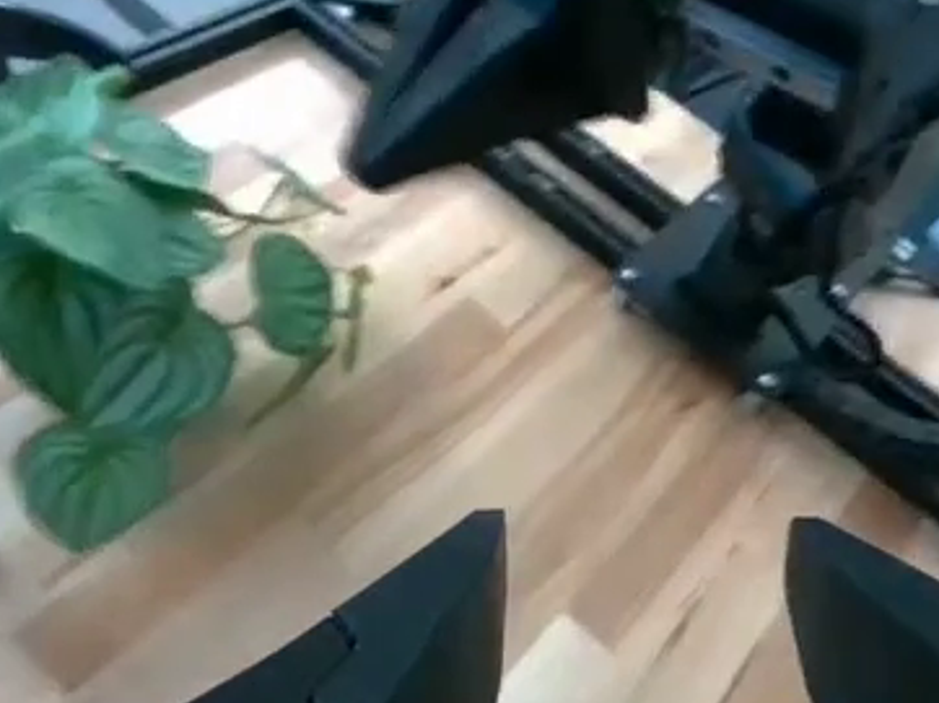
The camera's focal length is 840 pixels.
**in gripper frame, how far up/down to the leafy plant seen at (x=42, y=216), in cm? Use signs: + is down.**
-2.2

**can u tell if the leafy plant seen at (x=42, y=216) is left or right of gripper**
left

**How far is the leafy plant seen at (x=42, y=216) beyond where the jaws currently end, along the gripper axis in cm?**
21.1

